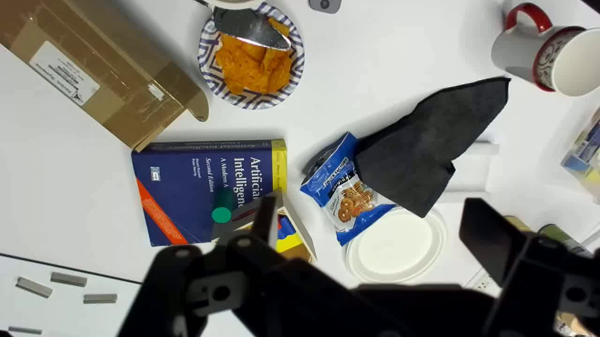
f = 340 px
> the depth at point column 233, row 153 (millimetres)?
I'd say 549 mm.
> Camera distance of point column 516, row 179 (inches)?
Approximately 28.1 in.
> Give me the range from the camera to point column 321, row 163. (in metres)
Maybe 0.591 m.
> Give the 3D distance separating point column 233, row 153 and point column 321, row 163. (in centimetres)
Estimated: 15.0 cm.
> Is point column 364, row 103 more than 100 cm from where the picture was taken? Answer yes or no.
no
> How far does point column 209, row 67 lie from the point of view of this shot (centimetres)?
49.7 cm from the camera.
